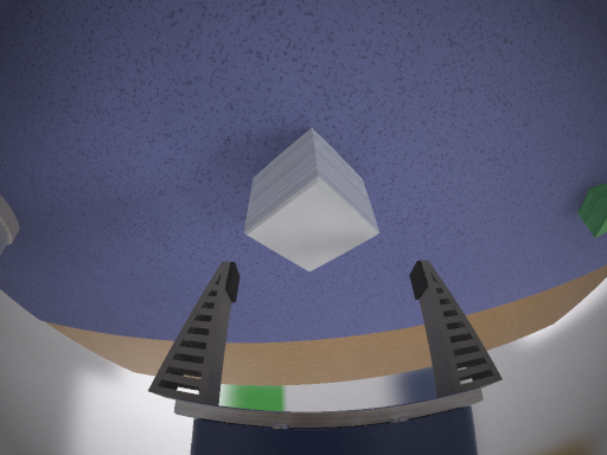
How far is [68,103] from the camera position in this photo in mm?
106

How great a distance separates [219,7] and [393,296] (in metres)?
0.305

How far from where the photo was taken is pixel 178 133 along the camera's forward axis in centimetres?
13.4

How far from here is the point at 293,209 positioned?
0.381 ft

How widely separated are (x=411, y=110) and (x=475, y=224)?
0.437 ft

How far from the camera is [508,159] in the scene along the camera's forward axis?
0.150 meters

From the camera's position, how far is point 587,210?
174 mm

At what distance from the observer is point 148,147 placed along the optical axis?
13.9cm

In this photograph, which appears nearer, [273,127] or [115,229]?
[273,127]

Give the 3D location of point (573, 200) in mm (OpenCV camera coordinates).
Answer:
(296, -29, 180)

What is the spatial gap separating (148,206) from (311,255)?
0.420 ft

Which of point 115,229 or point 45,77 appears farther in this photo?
point 115,229

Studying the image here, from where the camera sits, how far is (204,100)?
0.122m

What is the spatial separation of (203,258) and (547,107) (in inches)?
11.91

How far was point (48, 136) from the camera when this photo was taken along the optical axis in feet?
0.386

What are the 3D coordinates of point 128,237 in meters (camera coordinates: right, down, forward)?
(-0.155, 0.009, 0.198)

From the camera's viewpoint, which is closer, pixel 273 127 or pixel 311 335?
pixel 273 127

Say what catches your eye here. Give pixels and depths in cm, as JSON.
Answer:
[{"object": "block", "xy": [594, 210], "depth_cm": 16.2}, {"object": "cube", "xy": [310, 204], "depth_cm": 11.4}]
